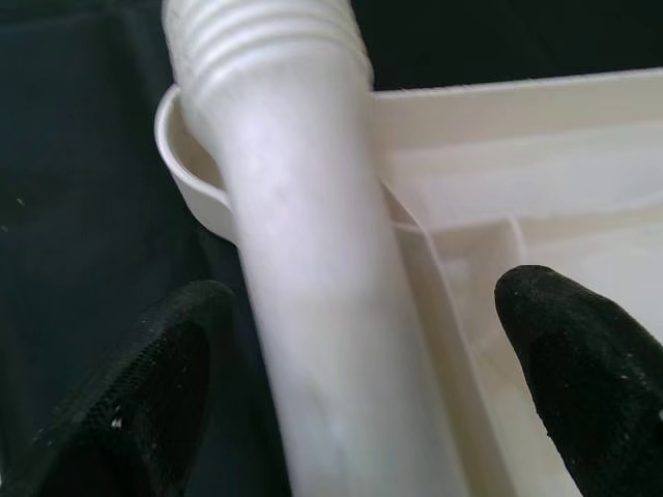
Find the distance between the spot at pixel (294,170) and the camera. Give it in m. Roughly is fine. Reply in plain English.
It's 0.10 meters away.
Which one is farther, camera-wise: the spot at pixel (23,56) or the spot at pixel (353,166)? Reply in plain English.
The spot at pixel (23,56) is more distant.
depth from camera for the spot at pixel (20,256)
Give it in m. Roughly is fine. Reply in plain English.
0.14 meters.
